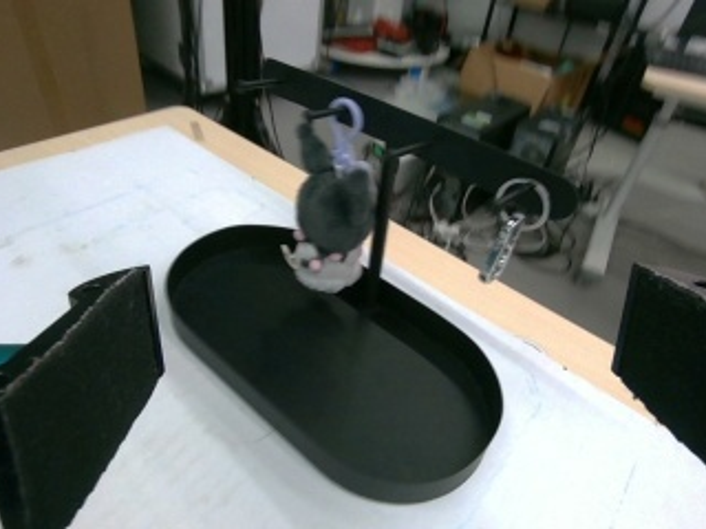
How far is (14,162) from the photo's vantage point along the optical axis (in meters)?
0.58

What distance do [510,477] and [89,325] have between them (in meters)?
0.33

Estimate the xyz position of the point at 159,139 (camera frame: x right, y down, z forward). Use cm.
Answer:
(-26.1, -16.8, 63.6)

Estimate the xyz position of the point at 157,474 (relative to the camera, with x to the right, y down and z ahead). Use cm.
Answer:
(-12.3, 13.3, 29.7)

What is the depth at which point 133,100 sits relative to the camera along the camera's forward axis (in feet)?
6.41

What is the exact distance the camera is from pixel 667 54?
1.27 metres

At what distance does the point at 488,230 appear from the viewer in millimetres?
1680

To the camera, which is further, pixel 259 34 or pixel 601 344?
pixel 259 34

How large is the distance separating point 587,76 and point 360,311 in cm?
234.9

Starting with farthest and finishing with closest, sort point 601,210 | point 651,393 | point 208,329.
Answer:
point 601,210
point 208,329
point 651,393

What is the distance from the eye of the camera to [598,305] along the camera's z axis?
4.865 ft

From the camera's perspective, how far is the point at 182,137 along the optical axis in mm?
645

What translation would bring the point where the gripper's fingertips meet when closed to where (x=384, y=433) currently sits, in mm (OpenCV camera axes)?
(18, 112, 226)

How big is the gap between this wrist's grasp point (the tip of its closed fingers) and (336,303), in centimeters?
32.2

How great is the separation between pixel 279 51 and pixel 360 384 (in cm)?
240.2

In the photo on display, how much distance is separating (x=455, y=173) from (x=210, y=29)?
1.74 metres

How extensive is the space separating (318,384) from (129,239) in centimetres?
25.1

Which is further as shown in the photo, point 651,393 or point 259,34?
point 259,34

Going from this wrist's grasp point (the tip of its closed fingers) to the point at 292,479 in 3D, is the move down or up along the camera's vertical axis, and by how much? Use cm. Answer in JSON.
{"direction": "down", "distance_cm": 13.2}

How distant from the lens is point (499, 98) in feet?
5.84

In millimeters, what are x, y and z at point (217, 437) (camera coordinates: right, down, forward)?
(-92, 117, 321)

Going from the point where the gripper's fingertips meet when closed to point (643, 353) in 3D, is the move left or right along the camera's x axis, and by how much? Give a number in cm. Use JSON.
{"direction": "right", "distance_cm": 4.7}

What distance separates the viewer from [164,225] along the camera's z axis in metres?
0.49

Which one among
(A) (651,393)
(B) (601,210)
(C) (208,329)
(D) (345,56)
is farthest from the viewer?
(D) (345,56)

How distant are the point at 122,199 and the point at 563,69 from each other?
2.27 metres

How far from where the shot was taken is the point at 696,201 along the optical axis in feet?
6.80

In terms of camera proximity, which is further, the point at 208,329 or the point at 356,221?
the point at 208,329
